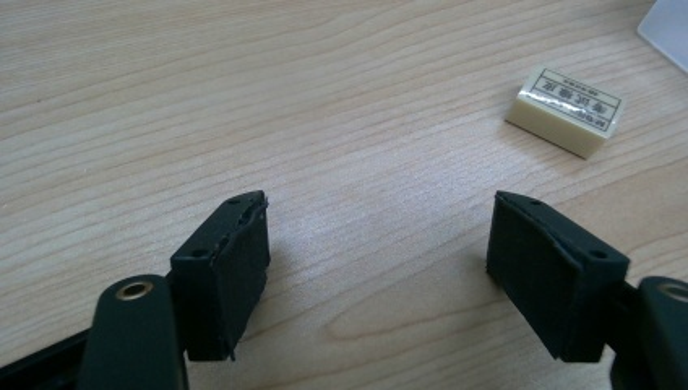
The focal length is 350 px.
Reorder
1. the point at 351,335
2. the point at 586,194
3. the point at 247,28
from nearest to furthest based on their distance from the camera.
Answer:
the point at 351,335 < the point at 586,194 < the point at 247,28

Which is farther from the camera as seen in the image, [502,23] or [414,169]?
[502,23]

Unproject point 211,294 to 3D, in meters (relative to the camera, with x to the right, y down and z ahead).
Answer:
(-0.024, 0.018, 0.064)

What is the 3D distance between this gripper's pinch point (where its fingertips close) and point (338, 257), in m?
0.02

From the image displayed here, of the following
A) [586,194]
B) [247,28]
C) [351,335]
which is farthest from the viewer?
[247,28]

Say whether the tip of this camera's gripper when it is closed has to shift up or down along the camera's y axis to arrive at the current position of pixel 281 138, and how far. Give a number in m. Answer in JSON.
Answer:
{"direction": "up", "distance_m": 0.028}

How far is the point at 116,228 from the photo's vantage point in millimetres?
113

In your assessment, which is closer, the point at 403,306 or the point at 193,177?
the point at 403,306

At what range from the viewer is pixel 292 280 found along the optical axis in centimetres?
10.4

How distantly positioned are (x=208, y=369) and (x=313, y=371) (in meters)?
0.03

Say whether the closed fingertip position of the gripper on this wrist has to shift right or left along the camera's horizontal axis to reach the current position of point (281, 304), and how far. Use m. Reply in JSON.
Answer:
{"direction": "left", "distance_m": 0.028}

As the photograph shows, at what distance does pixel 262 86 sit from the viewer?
0.468ft

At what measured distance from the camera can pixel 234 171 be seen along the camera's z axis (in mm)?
123

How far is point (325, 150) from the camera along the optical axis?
127mm

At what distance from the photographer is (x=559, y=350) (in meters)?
0.07

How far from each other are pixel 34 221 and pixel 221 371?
0.08 metres

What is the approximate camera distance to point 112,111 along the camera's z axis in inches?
5.38

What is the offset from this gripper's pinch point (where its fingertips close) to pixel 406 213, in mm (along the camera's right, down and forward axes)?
(11, -1, 1)

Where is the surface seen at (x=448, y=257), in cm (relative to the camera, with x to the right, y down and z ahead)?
(3.2, 1.9, 10.7)

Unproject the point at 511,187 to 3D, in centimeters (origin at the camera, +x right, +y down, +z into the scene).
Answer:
(5.7, -0.3, 11.9)

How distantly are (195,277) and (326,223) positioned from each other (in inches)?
2.15

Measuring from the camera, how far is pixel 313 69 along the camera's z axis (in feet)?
0.48

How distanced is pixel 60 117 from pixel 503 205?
0.16 m

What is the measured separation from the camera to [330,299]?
101 millimetres

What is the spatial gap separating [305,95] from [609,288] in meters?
0.12

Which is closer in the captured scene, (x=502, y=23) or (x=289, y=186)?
(x=289, y=186)

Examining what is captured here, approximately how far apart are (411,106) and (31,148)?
0.466 feet
